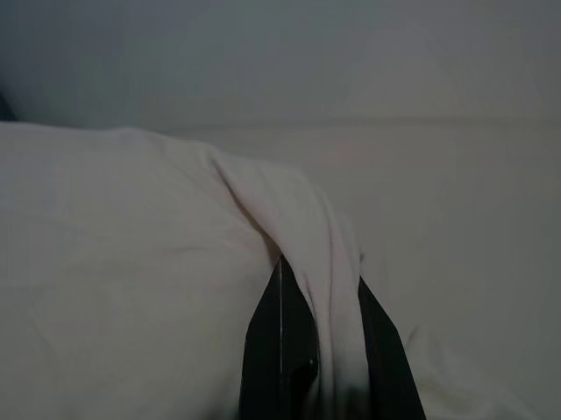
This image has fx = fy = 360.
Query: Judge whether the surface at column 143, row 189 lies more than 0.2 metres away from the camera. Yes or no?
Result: no
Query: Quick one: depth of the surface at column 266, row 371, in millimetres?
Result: 68 millimetres
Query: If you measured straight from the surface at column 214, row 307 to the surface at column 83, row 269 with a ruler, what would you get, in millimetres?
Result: 44 millimetres
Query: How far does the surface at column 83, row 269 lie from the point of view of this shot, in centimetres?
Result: 10.9 centimetres
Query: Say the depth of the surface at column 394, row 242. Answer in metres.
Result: 0.448 metres
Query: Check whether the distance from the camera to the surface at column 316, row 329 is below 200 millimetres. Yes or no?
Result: yes
